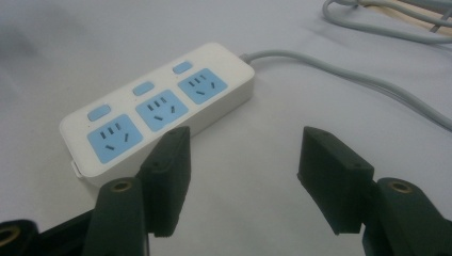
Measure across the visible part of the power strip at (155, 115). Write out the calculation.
Real size ≈ 16.7 cm
Edge pixels: (72, 160), (250, 66)
Size in the image = sqrt((250 - 72)^2 + (160 - 66)^2) = 201 px
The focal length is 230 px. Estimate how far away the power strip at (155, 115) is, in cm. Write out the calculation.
Depth = focal length * real size / size in the image = 230 * 16.7 / 201 = 19.1 cm
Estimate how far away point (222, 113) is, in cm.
21.6
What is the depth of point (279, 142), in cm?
20.6
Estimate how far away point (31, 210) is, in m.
0.178
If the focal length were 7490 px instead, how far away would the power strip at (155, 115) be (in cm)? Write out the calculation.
Depth = focal length * real size / size in the image = 7490 * 16.7 / 201 = 622.3 cm
